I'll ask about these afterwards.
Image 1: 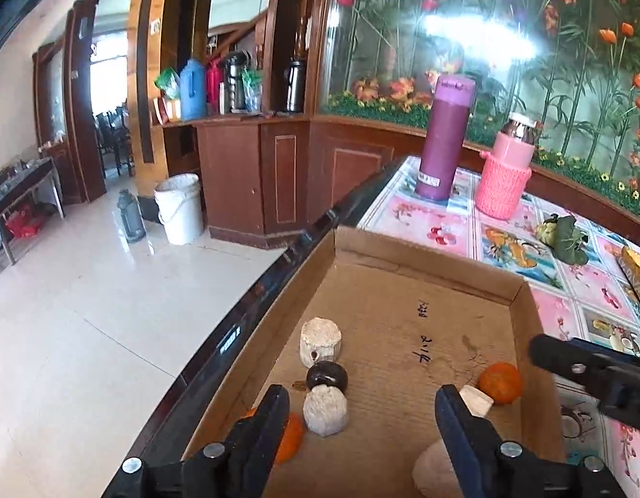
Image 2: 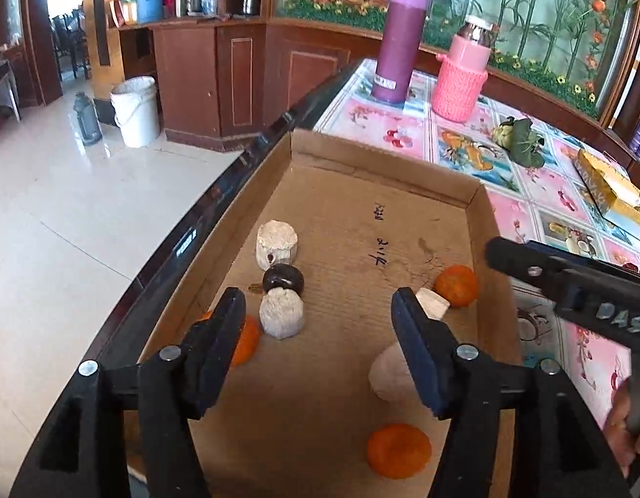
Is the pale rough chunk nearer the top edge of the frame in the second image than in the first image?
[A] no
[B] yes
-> B
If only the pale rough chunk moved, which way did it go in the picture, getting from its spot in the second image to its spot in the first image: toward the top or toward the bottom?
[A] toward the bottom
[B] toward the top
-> A
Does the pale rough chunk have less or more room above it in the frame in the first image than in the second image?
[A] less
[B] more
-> B
